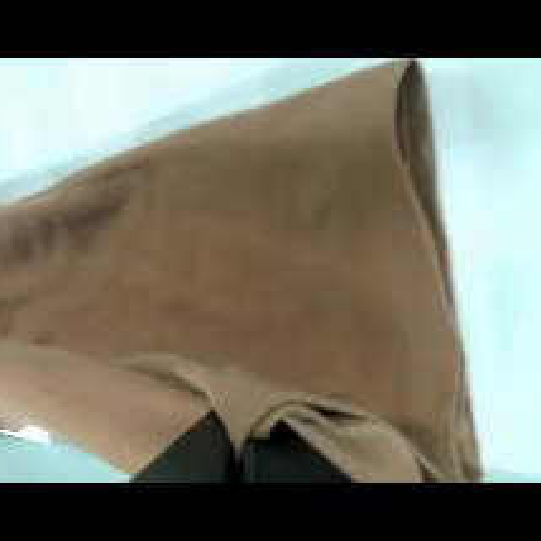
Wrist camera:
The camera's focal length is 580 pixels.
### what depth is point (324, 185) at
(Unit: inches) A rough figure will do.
9 in or so.

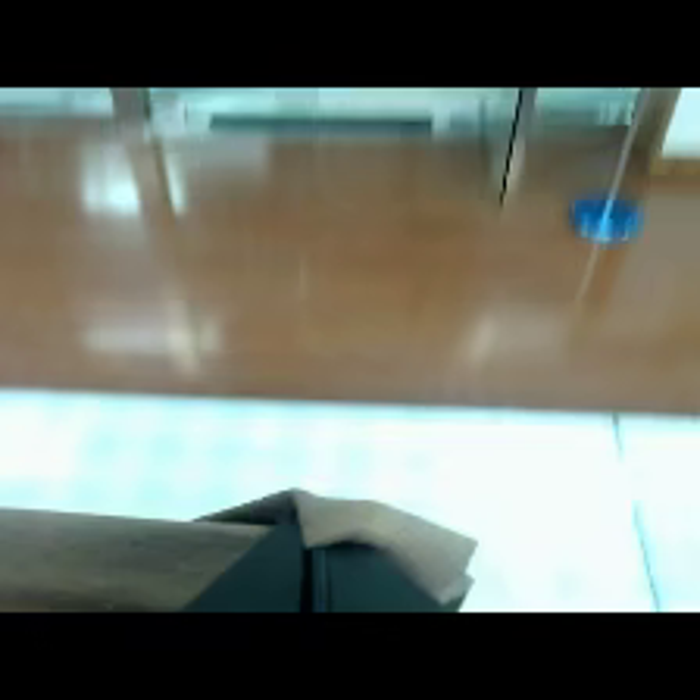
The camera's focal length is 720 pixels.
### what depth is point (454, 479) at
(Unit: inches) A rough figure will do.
32 in or so.

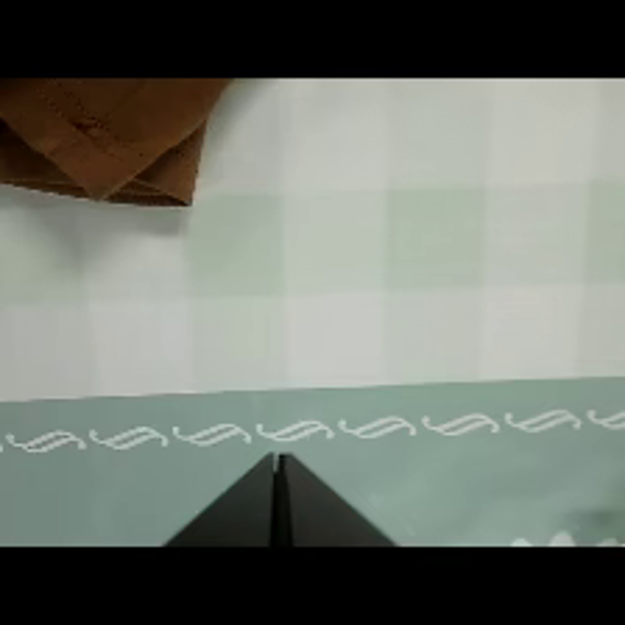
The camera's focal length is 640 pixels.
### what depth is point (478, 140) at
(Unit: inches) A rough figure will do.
10 in or so.

